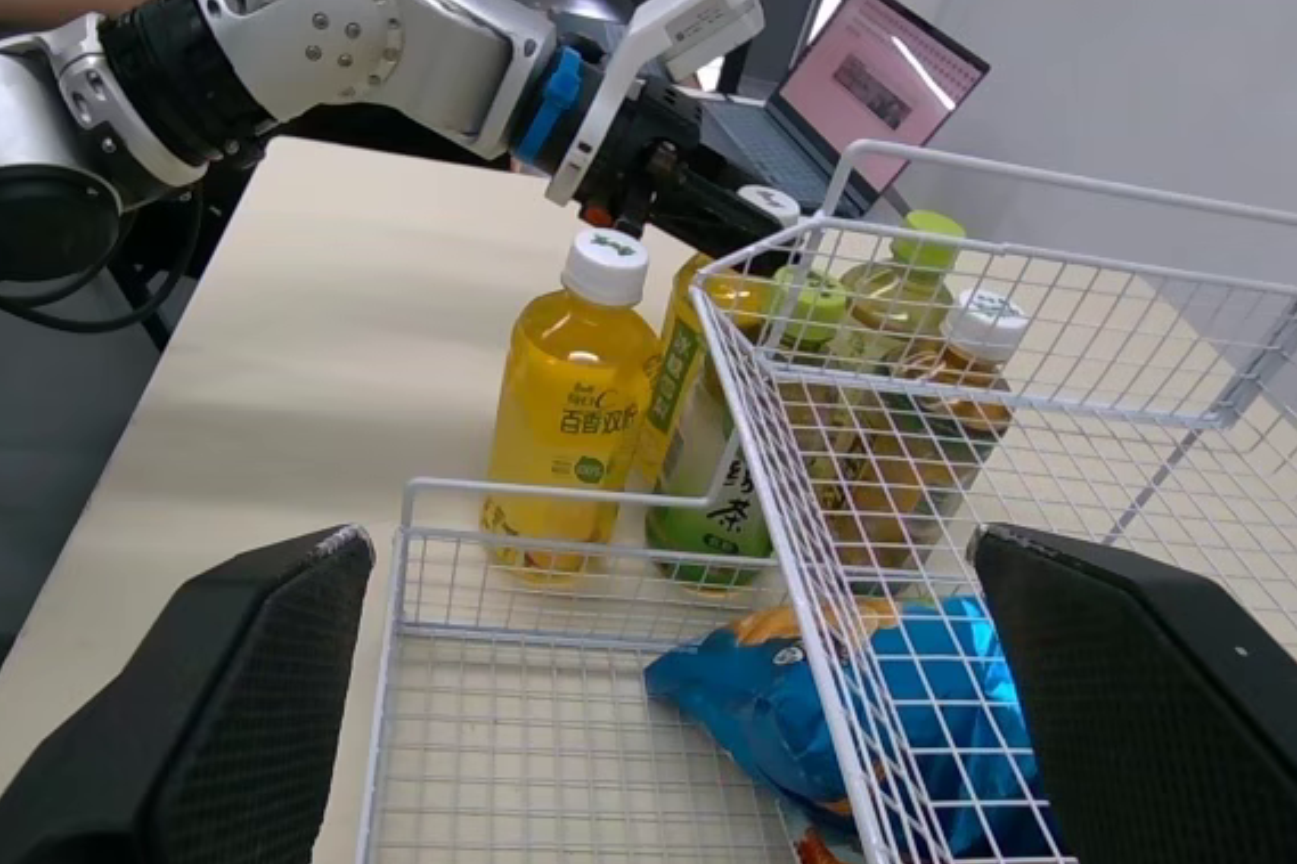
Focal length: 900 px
### Where would the yellow bottle be in the camera's coordinate system (x right, y down, z forward)? Give x, y, z in meters.
-0.009, -0.041, 0.324

### Estimate the camera-relative 3D coordinates of the laptop. Units: meters. Axes: x right, y down, z forward.
0.336, -0.480, 1.097

